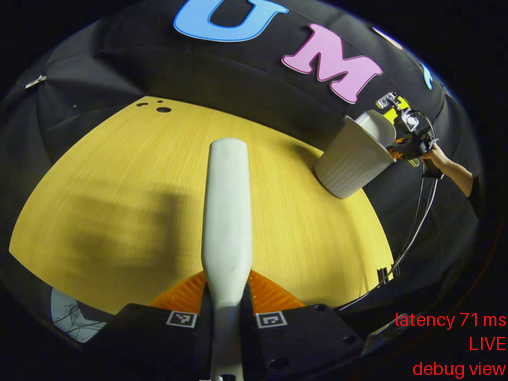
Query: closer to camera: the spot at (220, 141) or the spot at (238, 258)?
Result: The spot at (238, 258)
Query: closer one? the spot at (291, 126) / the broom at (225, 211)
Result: The broom at (225, 211)
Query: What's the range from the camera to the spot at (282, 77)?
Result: ~49.0 centimeters
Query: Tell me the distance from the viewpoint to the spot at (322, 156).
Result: ~56.0 centimeters
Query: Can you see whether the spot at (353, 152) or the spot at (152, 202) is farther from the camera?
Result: The spot at (353, 152)
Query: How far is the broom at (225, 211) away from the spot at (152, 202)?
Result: ~19.7 centimeters
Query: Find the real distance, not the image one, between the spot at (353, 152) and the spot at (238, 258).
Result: ~49.2 centimeters
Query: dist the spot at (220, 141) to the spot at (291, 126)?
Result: ~64.6 centimeters
